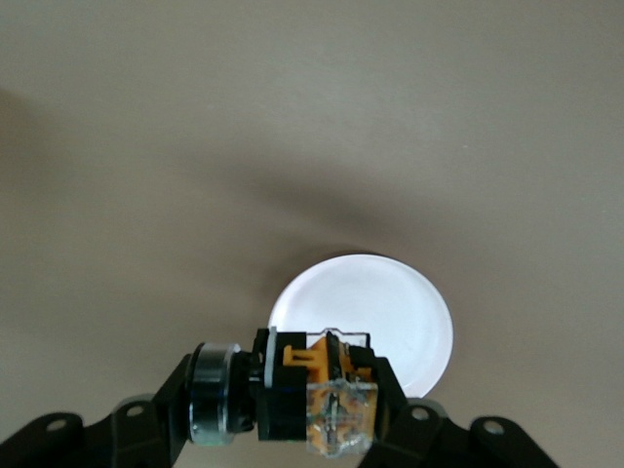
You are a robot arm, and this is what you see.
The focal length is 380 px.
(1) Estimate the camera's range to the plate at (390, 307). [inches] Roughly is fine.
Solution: 15
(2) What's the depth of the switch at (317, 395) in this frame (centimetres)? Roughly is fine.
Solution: 12
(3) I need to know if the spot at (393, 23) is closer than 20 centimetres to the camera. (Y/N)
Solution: N
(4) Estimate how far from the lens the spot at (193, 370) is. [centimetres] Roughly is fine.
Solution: 13
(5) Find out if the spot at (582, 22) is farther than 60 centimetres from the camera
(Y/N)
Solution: N
